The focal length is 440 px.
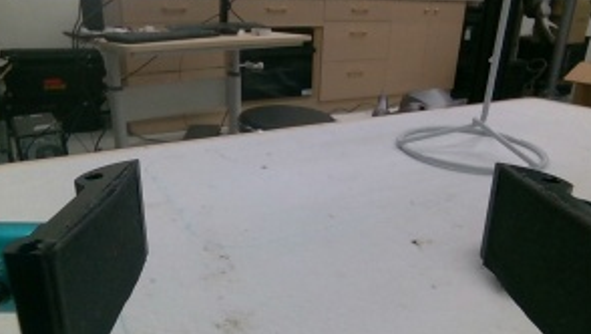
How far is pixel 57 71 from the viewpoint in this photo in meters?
2.400

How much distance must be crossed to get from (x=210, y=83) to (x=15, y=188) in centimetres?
179.9

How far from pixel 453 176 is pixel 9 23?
3021 millimetres

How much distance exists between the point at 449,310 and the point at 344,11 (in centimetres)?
301.0

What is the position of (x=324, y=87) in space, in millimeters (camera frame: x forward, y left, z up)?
(3112, -202, 563)

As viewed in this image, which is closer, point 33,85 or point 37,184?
point 37,184

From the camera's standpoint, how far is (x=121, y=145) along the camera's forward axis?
5.913ft

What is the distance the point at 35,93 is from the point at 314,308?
8.831 ft

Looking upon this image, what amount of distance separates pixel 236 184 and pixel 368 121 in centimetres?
24.2

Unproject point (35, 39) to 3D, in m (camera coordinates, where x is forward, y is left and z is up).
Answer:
(2.654, 1.647, 0.808)

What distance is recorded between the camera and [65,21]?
8.925ft

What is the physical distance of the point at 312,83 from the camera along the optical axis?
122.03 inches

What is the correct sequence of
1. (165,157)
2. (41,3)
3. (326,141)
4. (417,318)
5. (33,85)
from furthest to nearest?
(41,3), (33,85), (326,141), (165,157), (417,318)

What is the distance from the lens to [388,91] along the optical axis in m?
3.391

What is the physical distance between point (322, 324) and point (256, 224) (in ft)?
0.325

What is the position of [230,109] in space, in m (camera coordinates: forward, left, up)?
(2.113, 0.320, 0.279)

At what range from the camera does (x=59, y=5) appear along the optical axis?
105.53 inches

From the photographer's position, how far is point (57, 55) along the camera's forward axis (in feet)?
7.763

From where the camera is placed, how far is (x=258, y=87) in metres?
2.929

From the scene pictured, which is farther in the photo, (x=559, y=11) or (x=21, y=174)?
(x=559, y=11)

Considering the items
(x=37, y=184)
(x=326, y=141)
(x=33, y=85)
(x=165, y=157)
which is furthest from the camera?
(x=33, y=85)

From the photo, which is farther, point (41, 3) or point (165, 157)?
point (41, 3)

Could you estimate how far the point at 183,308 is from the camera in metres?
0.203
